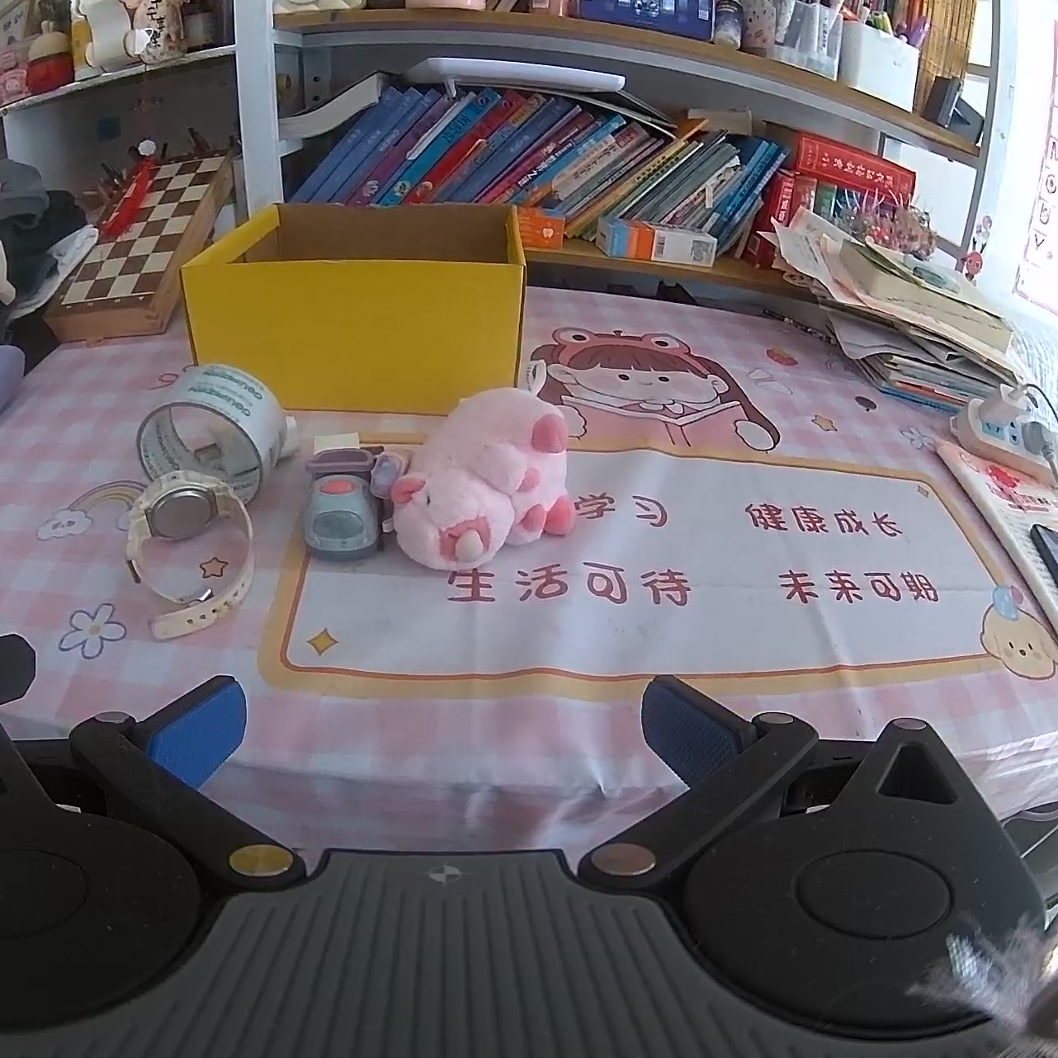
Operator: In the photo, is the pink plush toy further right or further left than the chessboard at (124, 288)?
Robot: right
Operator: Given that the box at (380, 310) won't move, must the chessboard at (124, 288) go left or right to reach it?
Robot: right
Operator: Up or down in the image: which way must the box at (380, 310) move to reach the pink plush toy?
Robot: down
Operator: To get the pink plush toy over to the chessboard at (124, 288), would it have to move closer to the camera or farther from the camera?
Robot: farther
